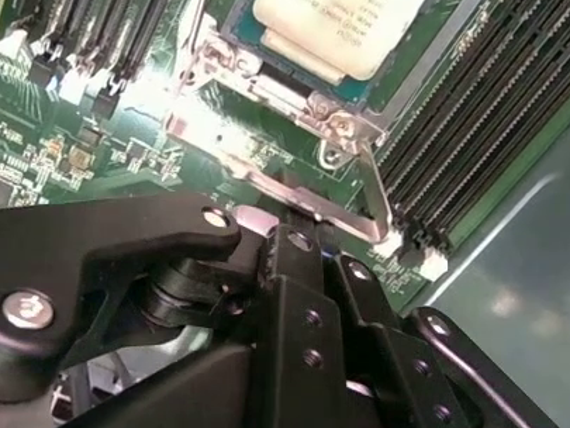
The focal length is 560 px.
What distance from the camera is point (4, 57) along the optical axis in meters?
0.18

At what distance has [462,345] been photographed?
121 millimetres

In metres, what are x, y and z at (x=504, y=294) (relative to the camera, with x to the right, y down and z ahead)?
(0.073, 0.027, 0.188)

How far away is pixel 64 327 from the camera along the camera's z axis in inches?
2.72

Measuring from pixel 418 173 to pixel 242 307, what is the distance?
0.10 m

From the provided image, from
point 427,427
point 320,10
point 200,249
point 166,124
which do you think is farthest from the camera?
point 166,124

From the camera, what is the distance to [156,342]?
4.21 inches

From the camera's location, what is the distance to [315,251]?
131 millimetres

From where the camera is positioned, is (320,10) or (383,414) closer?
(383,414)

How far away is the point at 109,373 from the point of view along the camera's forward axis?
10.38 inches

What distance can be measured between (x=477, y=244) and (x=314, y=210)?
8.7 cm

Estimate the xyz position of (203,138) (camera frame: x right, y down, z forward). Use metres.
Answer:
(-0.028, -0.026, 0.192)

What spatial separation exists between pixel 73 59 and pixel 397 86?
0.337 feet

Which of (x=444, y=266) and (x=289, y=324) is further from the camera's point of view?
(x=444, y=266)

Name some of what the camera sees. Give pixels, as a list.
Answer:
- wire lever [373, 189]

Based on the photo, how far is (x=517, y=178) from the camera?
20.2 cm

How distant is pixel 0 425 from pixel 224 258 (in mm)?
58

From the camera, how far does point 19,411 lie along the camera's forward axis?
0.07m
